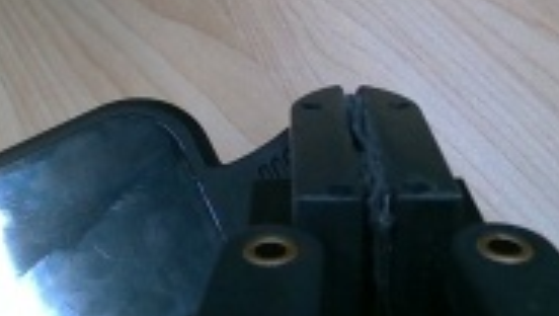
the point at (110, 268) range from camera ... 0.104 m
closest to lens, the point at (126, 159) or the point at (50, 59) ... the point at (126, 159)
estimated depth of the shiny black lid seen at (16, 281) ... 0.121 m
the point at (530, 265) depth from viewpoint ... 0.068 m
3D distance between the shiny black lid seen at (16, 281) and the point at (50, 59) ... 0.153 m
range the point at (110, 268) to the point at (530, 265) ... 0.063 m
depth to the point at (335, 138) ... 0.094 m
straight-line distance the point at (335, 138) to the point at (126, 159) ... 0.050 m
